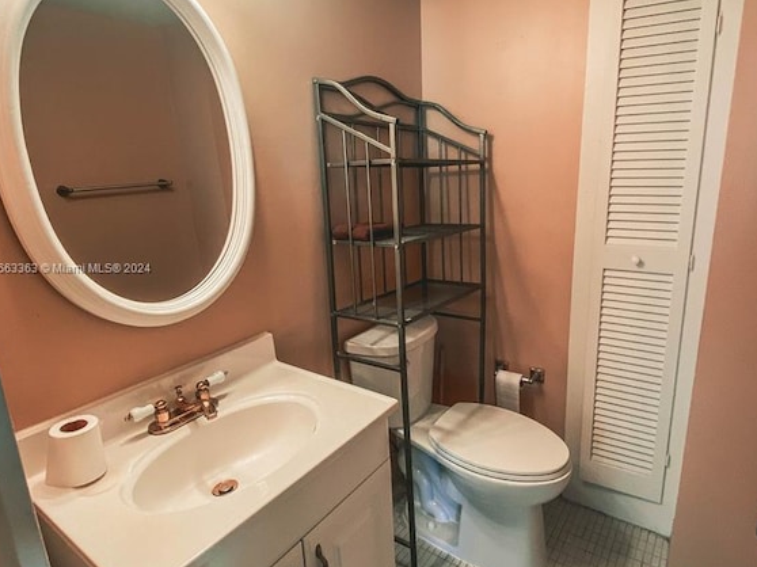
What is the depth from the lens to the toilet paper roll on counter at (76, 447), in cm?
91.5
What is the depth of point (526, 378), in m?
1.969
